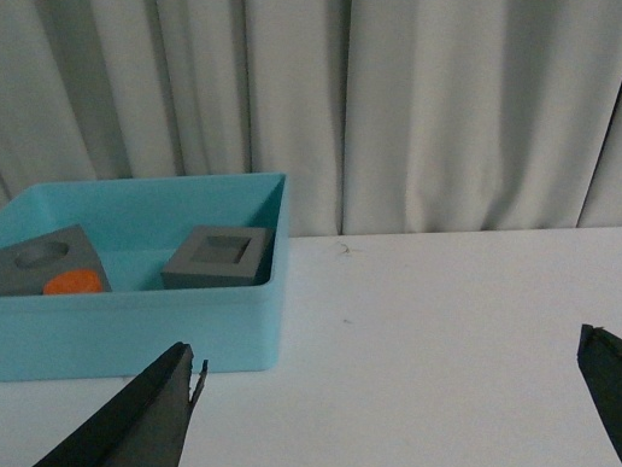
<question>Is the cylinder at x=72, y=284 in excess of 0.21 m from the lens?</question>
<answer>Yes</answer>
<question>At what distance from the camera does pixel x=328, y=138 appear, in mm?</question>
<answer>579 mm</answer>
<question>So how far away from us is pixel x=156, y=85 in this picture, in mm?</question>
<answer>545 mm</answer>
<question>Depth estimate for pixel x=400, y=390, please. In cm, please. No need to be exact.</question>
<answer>42 cm</answer>
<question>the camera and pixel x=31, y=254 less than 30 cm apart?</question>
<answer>No</answer>
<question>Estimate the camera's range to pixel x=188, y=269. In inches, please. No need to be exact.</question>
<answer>18 in</answer>
